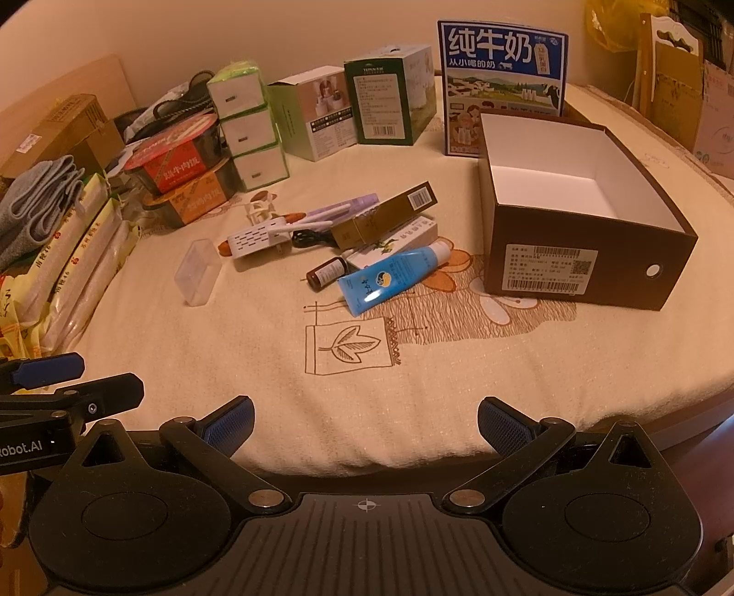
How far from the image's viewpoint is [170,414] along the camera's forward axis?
1.091ft

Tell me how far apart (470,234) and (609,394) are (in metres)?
0.281

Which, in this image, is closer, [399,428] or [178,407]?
[399,428]

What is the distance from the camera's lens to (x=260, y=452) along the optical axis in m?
0.298

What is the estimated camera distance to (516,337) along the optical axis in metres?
0.332

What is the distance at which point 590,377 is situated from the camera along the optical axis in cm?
28.8

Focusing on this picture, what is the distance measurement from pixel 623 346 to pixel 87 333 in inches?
30.83

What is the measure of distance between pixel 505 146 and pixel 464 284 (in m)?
0.340

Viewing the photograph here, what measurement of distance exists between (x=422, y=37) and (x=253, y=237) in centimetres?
116.8

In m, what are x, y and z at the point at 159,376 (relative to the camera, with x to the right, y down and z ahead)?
(-0.258, 0.073, 0.370)

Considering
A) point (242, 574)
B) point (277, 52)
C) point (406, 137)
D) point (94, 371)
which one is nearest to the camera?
point (242, 574)

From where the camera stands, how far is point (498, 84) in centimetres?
46.9

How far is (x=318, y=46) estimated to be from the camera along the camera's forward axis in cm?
99.6

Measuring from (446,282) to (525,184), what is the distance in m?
0.289

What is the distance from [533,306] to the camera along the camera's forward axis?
35.7 centimetres

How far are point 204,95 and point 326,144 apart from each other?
676mm

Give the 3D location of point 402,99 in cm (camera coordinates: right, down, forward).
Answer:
(7.5, -44.4, 59.1)

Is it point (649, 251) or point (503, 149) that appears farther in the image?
point (503, 149)

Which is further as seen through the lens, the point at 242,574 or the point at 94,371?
the point at 94,371

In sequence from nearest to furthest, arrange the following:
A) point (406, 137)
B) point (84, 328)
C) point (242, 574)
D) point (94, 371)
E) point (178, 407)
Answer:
point (242, 574) < point (178, 407) < point (94, 371) < point (84, 328) < point (406, 137)

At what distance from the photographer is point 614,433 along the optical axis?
0.070 metres

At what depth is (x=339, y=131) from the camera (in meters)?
0.669

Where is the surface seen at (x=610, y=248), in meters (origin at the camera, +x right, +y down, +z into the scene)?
(0.250, -0.071, 0.280)
